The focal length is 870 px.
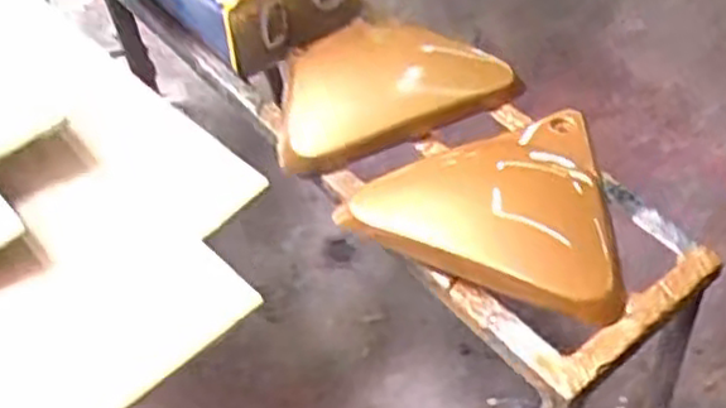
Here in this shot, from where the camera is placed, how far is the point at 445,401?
1.291 metres

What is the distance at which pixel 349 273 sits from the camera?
1.407m

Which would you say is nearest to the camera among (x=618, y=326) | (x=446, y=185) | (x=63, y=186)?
(x=63, y=186)

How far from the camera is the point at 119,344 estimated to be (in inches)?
21.52

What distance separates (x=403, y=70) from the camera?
954 millimetres

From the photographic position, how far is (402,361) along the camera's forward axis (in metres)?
1.340

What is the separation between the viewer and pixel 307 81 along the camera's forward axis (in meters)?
0.896

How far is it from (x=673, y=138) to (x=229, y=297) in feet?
4.008

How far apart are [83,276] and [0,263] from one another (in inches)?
1.94

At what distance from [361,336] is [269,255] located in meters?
0.224

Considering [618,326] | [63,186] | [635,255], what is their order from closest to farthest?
[63,186] < [618,326] < [635,255]

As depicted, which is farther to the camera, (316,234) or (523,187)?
(316,234)

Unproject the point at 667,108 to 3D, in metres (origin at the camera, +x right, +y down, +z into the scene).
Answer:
(0.577, -0.182, 1.614)

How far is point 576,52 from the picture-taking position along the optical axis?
1713mm

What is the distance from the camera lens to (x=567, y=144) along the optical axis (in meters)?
0.864

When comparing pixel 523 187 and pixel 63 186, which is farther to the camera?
pixel 523 187

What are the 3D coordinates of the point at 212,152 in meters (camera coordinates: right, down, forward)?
(-0.104, -0.036, 0.614)

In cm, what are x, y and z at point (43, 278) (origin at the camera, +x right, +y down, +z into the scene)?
(-19.8, 4.6, 55.9)

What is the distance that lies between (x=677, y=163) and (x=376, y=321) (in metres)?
0.624

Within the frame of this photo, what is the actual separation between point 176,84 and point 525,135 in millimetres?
910

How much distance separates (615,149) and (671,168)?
0.104 m

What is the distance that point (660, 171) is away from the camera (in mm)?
1525

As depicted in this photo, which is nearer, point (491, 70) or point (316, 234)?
point (491, 70)
